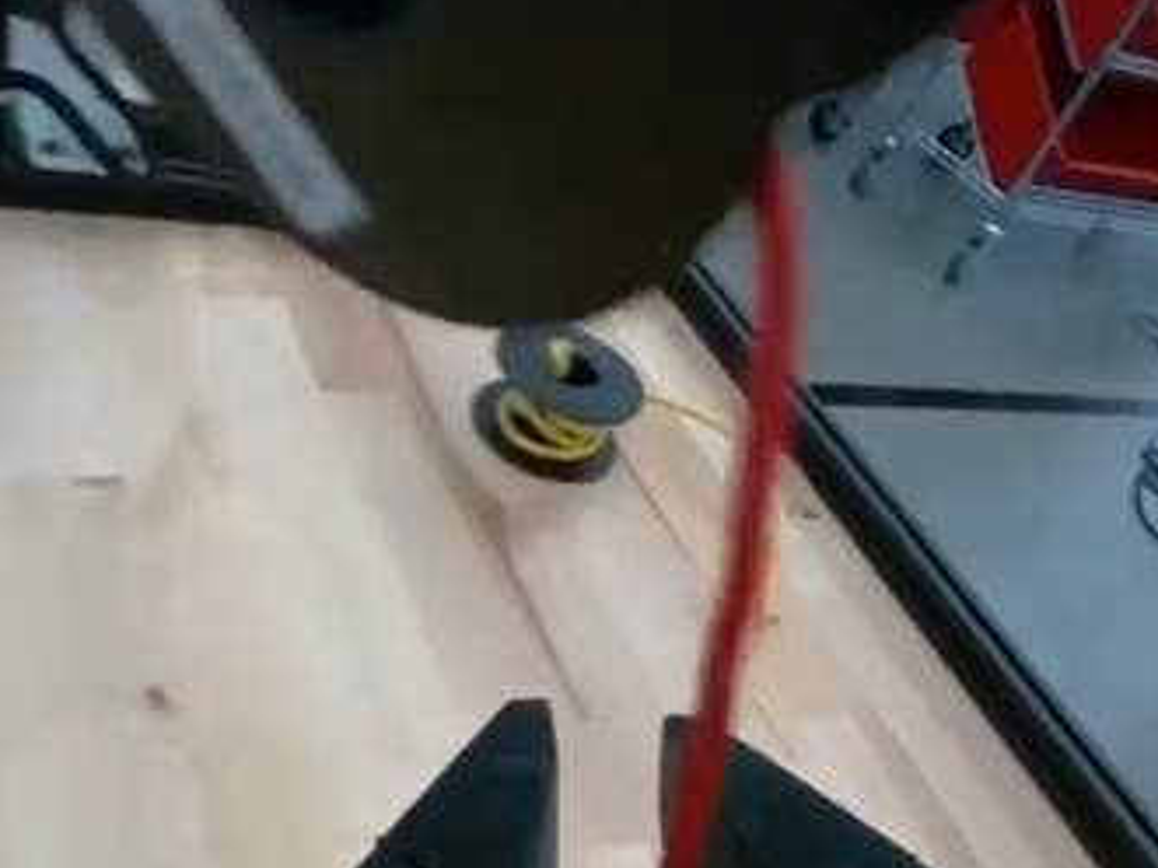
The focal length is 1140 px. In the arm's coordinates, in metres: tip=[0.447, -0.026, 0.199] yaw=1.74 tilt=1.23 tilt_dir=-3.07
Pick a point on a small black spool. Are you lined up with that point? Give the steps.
Small black spool: pixel (596, 393)
Where the gripper would land if lowered straight down: below the picture
Offset right in the picture ≈ 0.070 m
Offset up in the picture ≈ 0.337 m
Picture right, in the arm's axes = (cos(yaw), sin(yaw)) = (cos(1.74), sin(1.74)) = (-0.168, 0.986)
Picture up, in the arm's axes = (-sin(yaw), cos(yaw)) = (-0.986, -0.168)
Move = offset right * picture right + offset up * picture up = 0.070 * (-0.168, 0.986) + 0.337 * (-0.986, -0.168) = (-0.344, 0.012) m
Goal = tip + move = (0.447, -0.026) + (-0.344, 0.012) = (0.103, -0.014) m
Length of the move = sqrt((-0.344)^2 + 0.012^2) = 0.344 m
Lined up (within 0.02 m)? 0.344 >= 0.02, so no
